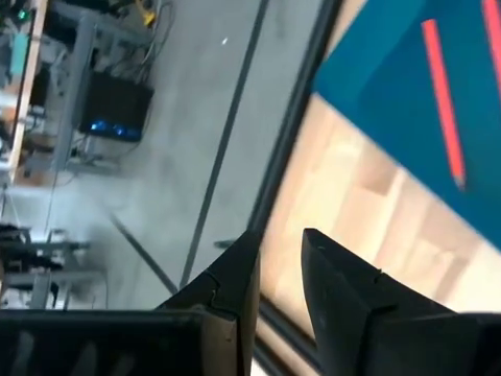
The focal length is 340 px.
[request] After a vertical flip of this frame, where would the blue tray at (x=373, y=78) appear: right or left?
[reply] right
[request] With pixel x increasing to the right, is the image centre's x minus the blue tray at (x=373, y=78)'s x-coordinate negative or positive?
[reply] negative
